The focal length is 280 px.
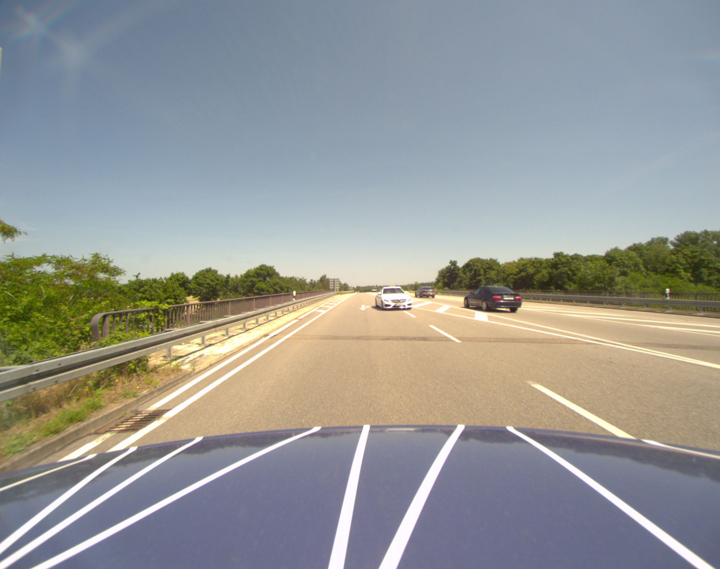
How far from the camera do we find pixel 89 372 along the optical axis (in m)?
3.73

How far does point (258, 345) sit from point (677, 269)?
75926mm

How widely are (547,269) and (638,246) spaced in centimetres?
1789

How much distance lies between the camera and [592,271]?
45.3 meters

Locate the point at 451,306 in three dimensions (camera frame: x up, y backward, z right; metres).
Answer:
(-1.63, -20.51, 6.77)

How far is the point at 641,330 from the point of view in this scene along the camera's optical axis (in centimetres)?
946

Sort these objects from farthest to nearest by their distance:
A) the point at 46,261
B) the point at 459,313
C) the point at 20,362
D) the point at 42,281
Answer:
the point at 459,313 → the point at 46,261 → the point at 42,281 → the point at 20,362

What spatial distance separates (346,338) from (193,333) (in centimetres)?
416

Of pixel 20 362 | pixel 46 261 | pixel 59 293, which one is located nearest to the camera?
pixel 20 362

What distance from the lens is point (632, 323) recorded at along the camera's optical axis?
37.1ft

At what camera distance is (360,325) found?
1154 cm

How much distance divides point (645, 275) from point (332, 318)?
237ft

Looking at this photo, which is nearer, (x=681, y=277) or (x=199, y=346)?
(x=199, y=346)

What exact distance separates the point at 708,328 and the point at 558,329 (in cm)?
639

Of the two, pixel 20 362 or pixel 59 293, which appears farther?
pixel 59 293

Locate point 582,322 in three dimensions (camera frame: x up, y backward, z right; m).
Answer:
(-1.63, -11.62, 9.48)

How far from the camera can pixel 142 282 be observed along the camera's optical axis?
44439 millimetres

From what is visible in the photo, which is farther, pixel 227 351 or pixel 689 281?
pixel 689 281

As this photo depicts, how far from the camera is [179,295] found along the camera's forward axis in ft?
145

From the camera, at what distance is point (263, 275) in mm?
65192

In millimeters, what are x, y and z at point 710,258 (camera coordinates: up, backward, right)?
(4865, -50673, 65636)

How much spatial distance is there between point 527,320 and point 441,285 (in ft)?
216

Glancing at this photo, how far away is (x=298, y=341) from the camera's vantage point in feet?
28.5
